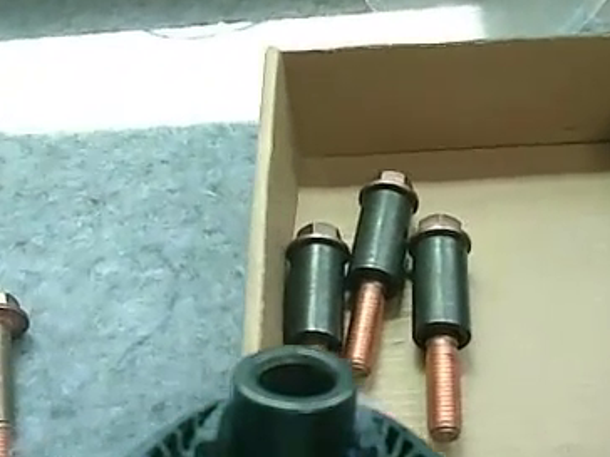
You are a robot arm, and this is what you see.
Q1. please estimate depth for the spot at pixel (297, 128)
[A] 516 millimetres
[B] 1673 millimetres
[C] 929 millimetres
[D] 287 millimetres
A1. [D]

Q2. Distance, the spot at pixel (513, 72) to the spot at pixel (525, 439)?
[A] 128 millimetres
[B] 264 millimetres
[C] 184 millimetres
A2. [A]

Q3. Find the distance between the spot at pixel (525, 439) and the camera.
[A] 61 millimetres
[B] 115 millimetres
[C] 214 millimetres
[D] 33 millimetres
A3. [C]

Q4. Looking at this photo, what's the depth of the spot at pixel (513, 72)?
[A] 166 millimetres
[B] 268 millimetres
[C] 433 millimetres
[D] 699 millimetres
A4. [B]

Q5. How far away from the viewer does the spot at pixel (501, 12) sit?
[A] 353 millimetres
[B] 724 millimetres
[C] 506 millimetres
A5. [A]

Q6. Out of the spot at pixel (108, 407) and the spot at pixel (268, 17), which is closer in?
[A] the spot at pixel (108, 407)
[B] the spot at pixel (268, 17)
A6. [A]

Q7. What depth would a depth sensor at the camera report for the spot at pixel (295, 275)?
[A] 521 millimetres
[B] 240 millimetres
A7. [B]

